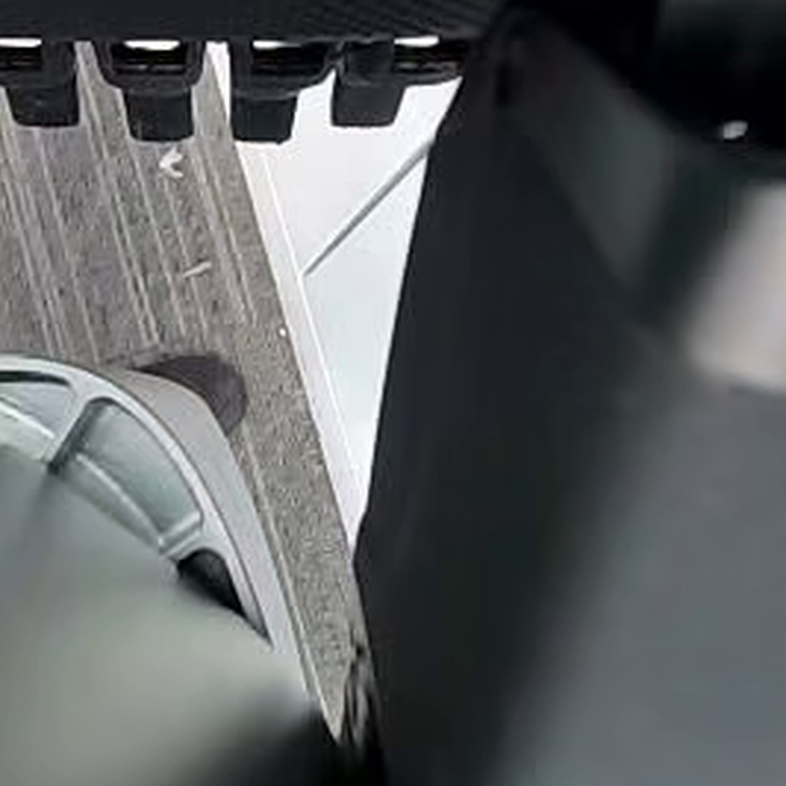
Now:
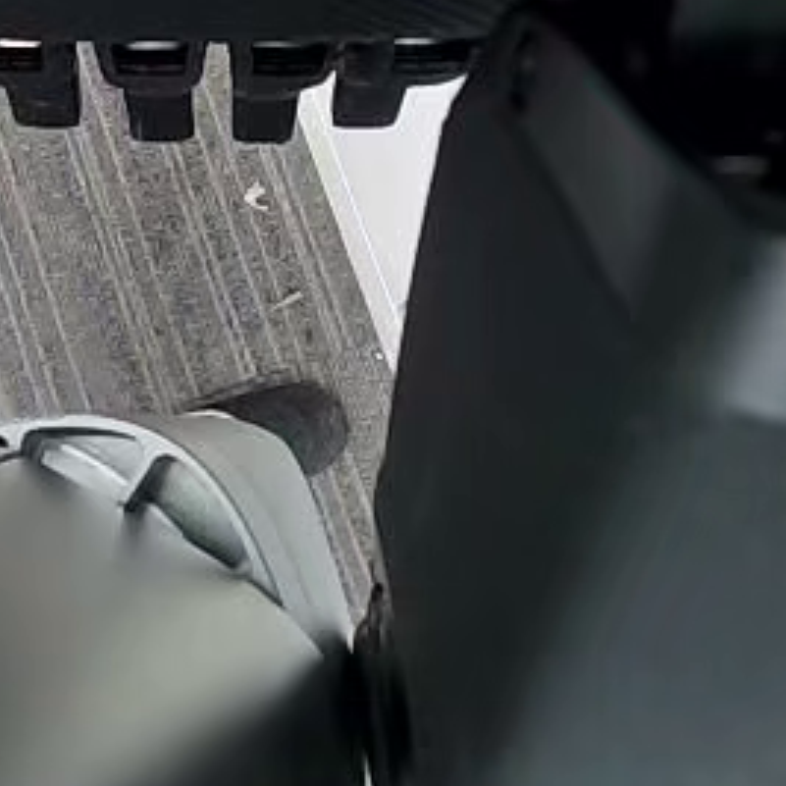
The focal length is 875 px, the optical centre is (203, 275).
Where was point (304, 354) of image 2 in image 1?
[209, 326]
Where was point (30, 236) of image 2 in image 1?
out of view
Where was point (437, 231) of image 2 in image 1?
on the gripper
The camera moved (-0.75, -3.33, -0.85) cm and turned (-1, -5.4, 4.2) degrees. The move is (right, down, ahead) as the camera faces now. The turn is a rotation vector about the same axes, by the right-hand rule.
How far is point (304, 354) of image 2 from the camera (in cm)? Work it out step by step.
Same point in image 1: (209, 326)
Lens distortion: small
Corrected for the turn = (209, 326) rotated by (1, 5.4, -4.2) degrees = (295, 307)
Disparity in y = 307 - 354 = -47 px
Pixels from centre = 307 - 275 = 32 px
Depth = (focal length · move down - pixels from centre · move ahead) / disparity = (875 · (-3.33) - 32 · (-0.85)) / (-47) = (-2913.75 - (-27.2)) / (-47) = -2886.55 / (-47) = 61.4 cm
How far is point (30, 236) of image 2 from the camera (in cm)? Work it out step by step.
Same point in image 1: out of view, so can't triangulate
Depth ≈ 62.1 cm
